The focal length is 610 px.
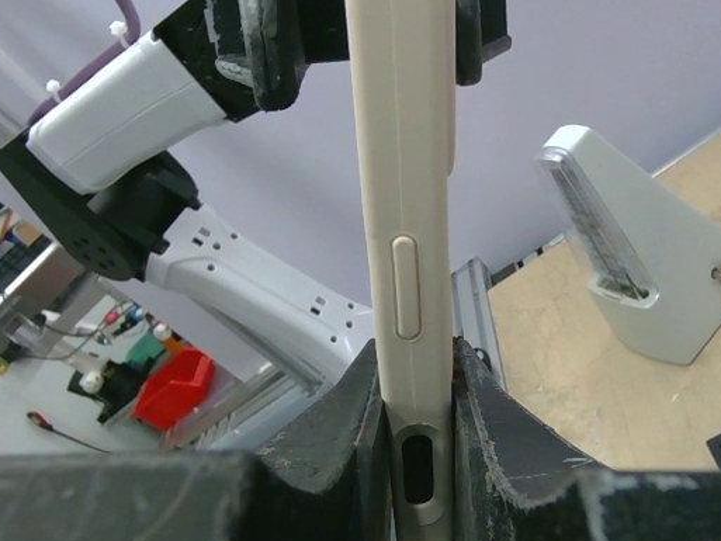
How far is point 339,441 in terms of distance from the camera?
8.4cm

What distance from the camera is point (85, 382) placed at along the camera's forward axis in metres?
1.743

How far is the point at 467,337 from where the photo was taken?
70.8cm

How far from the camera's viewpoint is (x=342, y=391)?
0.348 ft

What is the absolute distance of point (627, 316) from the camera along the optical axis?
47.8 centimetres

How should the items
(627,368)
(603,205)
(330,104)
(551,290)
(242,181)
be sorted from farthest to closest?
(242,181) > (330,104) > (551,290) > (627,368) > (603,205)

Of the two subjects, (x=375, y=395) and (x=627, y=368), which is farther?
(x=627, y=368)

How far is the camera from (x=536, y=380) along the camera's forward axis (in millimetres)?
578

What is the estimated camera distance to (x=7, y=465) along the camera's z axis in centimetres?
3.7

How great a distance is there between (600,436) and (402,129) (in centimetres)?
46.8

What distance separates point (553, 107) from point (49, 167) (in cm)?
52.0

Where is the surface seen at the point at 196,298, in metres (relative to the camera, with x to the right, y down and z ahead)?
(-0.129, 0.023, 0.503)

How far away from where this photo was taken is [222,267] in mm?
490

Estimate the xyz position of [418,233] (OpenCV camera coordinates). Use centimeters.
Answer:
(0.8, -0.5, 8.6)

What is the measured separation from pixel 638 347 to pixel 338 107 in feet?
1.403

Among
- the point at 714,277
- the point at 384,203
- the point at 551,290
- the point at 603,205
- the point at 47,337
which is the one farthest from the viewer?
the point at 47,337

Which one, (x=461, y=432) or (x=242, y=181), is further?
(x=242, y=181)

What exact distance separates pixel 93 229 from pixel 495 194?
47.5cm

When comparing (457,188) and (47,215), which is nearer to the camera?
(47,215)

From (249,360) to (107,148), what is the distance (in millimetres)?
825

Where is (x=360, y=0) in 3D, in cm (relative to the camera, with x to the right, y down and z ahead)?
(0.0, -3.2, 7.2)

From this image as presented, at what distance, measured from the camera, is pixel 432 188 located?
0.271 feet

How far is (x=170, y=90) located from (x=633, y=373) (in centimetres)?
41.0
